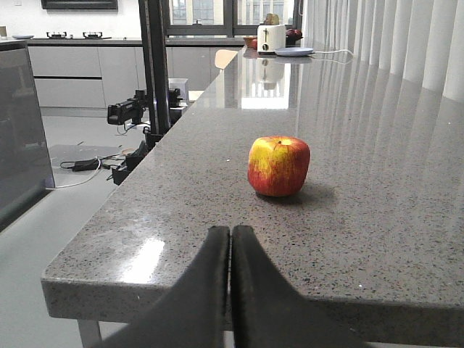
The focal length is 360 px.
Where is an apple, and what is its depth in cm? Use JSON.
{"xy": [278, 167], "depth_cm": 38.6}
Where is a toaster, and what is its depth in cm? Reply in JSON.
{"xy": [272, 38], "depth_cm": 221.9}
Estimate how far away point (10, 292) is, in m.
1.50
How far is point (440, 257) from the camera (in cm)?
31.1
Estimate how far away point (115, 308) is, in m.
0.29
